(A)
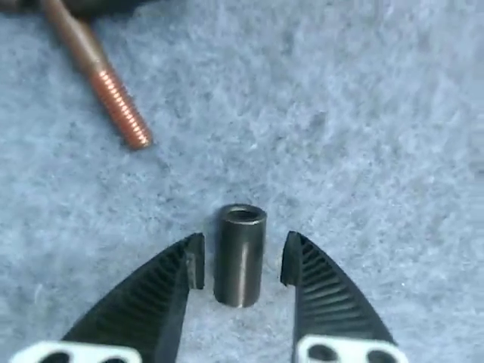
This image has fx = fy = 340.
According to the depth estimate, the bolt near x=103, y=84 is 0.108m from the camera.
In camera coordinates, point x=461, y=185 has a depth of 0.133m.
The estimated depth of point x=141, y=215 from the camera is 0.129m.
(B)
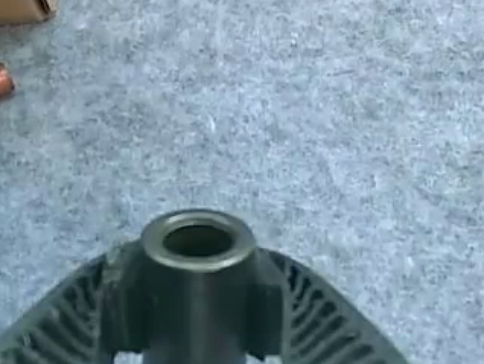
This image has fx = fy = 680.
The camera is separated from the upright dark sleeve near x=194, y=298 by 0.110m.
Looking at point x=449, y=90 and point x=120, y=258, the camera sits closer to point x=120, y=258.
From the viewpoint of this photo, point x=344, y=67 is 0.197m away.
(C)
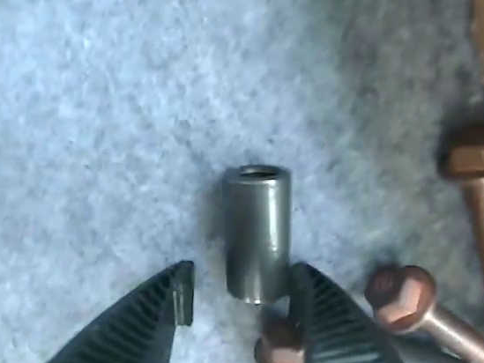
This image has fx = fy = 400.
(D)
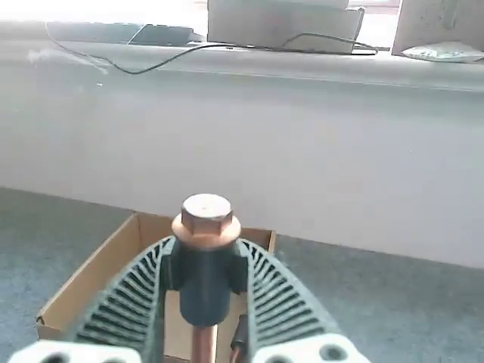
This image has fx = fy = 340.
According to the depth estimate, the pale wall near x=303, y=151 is 0.464m from the camera.
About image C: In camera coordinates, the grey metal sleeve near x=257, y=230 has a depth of 0.098m.
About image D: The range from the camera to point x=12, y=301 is 0.396m.
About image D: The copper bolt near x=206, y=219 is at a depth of 0.107m.
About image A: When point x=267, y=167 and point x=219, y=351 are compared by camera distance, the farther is point x=219, y=351.
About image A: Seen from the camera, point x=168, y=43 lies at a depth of 0.112m.
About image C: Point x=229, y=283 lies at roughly 0.110m from the camera.
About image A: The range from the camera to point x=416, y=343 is 0.154m.
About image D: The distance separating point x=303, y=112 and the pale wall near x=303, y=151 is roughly 0.053m.
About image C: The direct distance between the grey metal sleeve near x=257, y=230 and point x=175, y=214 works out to 0.027m.
